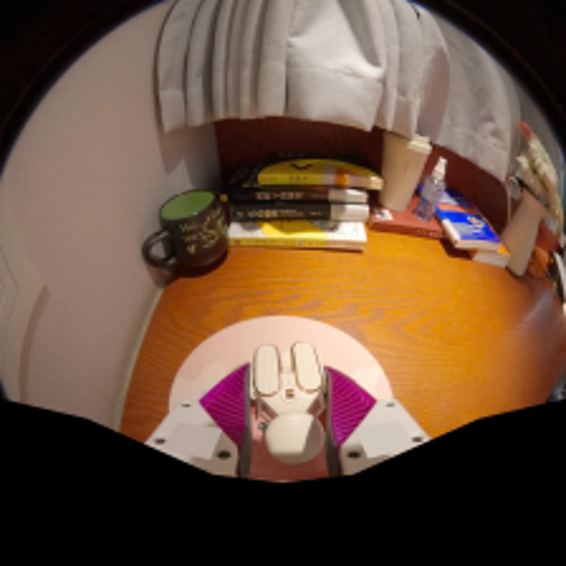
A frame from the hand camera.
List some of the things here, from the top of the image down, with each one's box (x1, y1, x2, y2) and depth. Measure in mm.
white paper cup: [379, 131, 432, 212]; 291 mm
clear spray bottle: [414, 157, 447, 222]; 297 mm
book: [258, 159, 384, 190]; 320 mm
black mug: [142, 190, 227, 268]; 247 mm
book: [369, 195, 447, 240]; 353 mm
book: [230, 200, 369, 222]; 334 mm
book: [227, 220, 366, 250]; 323 mm
pink round mat: [169, 316, 392, 480]; 232 mm

